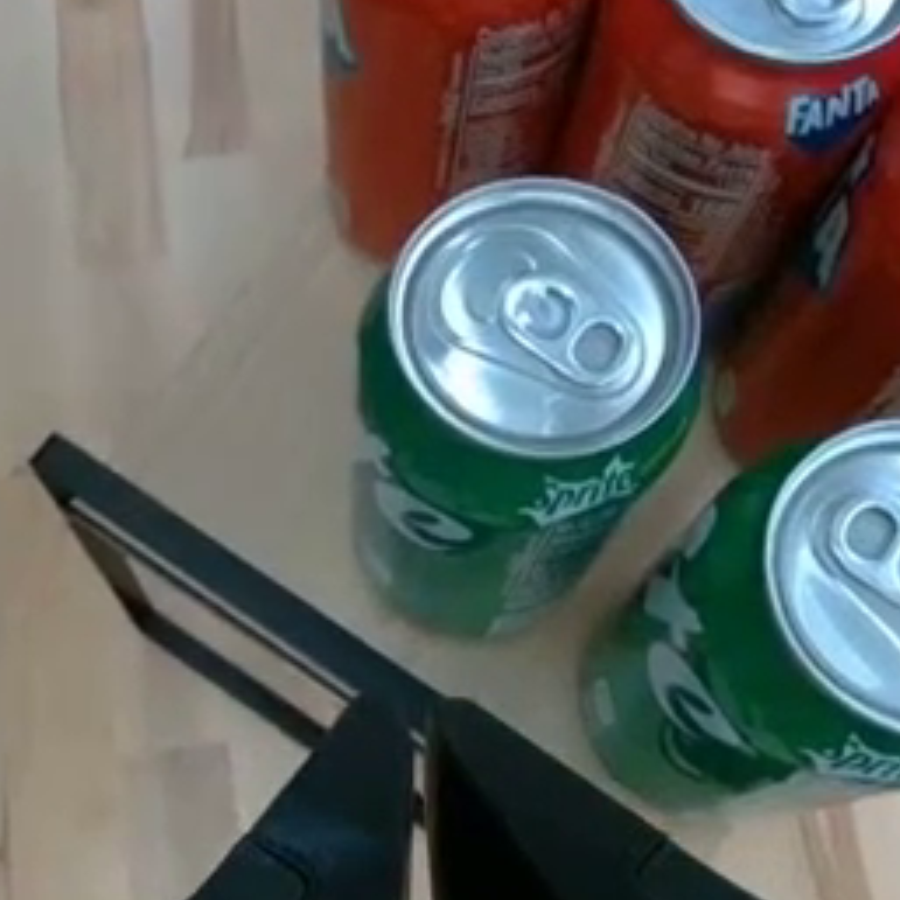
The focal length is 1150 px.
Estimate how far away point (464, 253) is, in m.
0.21
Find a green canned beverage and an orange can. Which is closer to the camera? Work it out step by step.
Green canned beverage: at (534, 313), depth ≈ 20.0 cm
Orange can: at (457, 15), depth ≈ 23.5 cm
Compare the depths: 20.0 < 23.5
Closer: green canned beverage
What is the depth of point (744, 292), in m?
0.28
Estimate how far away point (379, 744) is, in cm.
9.3
